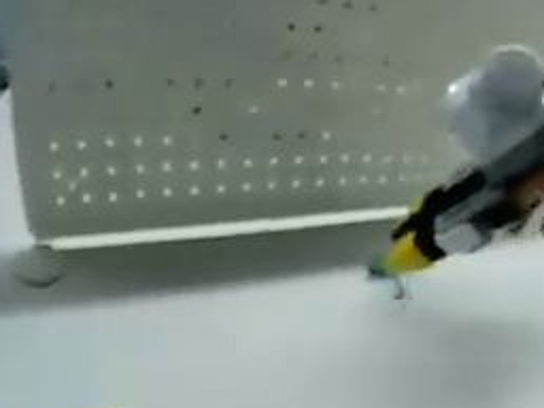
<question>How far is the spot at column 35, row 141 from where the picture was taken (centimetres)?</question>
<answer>35 cm</answer>
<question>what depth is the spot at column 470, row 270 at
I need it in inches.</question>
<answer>17 in</answer>
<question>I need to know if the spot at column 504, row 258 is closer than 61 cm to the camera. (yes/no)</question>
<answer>Yes</answer>
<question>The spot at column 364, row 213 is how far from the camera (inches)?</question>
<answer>20 in</answer>
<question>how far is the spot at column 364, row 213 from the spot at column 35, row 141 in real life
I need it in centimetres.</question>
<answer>35 cm</answer>
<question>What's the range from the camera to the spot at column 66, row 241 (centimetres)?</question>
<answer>42 cm</answer>
